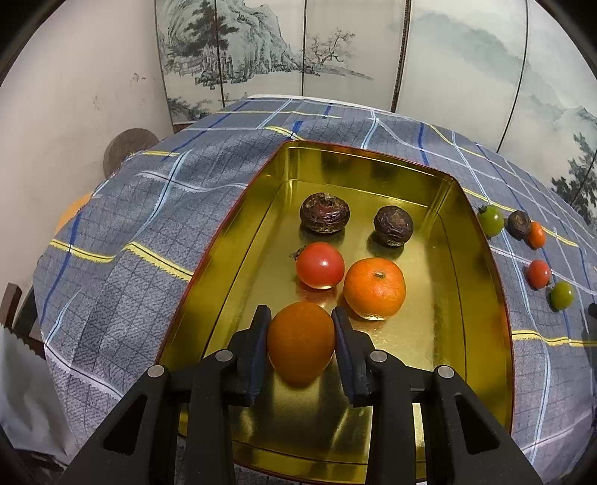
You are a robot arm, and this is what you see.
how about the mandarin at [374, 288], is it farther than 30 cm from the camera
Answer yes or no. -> No.
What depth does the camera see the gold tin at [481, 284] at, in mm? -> 123 mm.
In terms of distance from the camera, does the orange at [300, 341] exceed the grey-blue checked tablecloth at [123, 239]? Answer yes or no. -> No.
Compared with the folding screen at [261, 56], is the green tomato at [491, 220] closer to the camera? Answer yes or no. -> Yes.
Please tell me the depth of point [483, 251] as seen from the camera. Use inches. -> 5.0 in.
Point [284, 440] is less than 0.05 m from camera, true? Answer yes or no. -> No.
